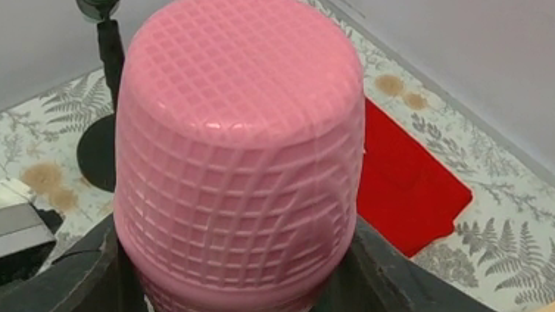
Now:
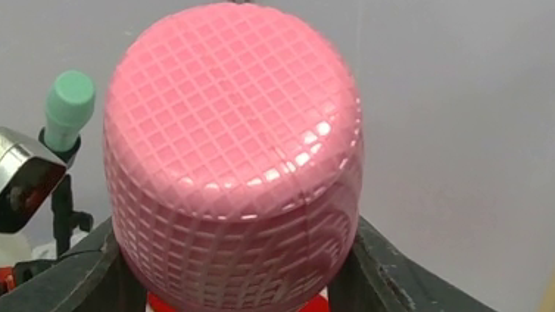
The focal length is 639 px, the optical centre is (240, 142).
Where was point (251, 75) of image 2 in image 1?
moved
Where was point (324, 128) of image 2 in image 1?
moved
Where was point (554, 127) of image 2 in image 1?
out of view
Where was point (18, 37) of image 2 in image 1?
out of view
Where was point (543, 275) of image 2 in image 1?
out of view
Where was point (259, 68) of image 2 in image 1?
moved
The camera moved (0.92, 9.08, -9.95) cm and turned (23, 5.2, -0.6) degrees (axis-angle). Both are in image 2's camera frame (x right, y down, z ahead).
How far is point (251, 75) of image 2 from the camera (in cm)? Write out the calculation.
In image 1: it moved, so can't triangulate
Estimated depth ≈ 9.8 cm
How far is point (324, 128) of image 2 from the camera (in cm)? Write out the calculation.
In image 1: it moved, so can't triangulate
Estimated depth ≈ 9.5 cm
